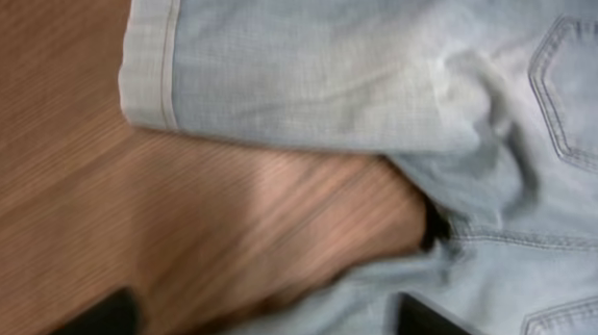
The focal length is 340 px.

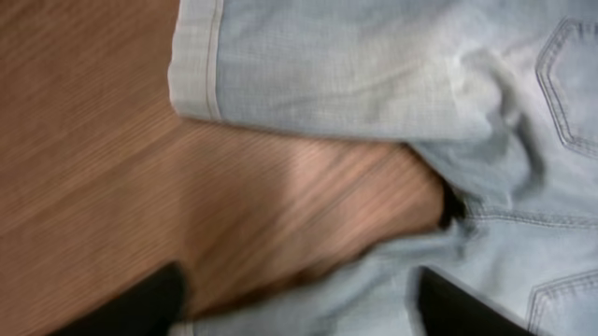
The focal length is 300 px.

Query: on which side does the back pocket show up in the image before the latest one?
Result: Right.
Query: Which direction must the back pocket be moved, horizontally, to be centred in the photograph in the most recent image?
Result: Left.
